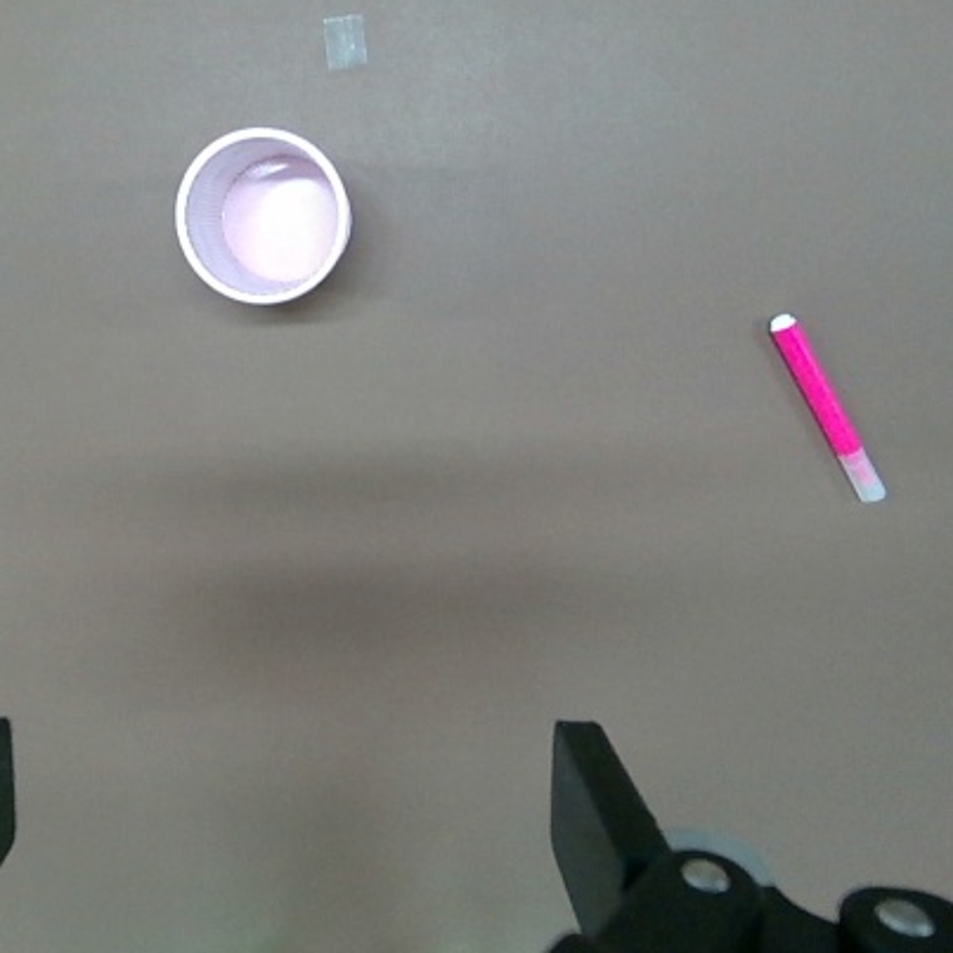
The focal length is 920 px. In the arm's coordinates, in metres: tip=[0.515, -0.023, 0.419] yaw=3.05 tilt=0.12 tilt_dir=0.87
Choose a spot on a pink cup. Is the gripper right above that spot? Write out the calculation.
Pink cup: at (261, 216)
Where the gripper would land: (372, 369)
Offset right in the picture ≈ -0.067 m
Offset up in the picture ≈ 0.096 m
Picture right, in the arm's axes = (cos(yaw), sin(yaw)) = (cos(3.05), sin(3.05)) = (-0.996, 0.091)
Picture up, in the arm's axes = (-sin(yaw), cos(yaw)) = (-0.091, -0.996)
Move = offset right × picture right + offset up × picture up = -0.067 × (-0.996, 0.091) + 0.096 × (-0.091, -0.996) = (0.058, -0.102) m
New position = tip + move = (0.515, -0.023) + (0.058, -0.102) = (0.573, -0.125) m
Distance to move = √(0.058² + (-0.102)²) = 0.117 m
Lined up (within 0.02 m)? 0.117 ≥ 0.02, so no
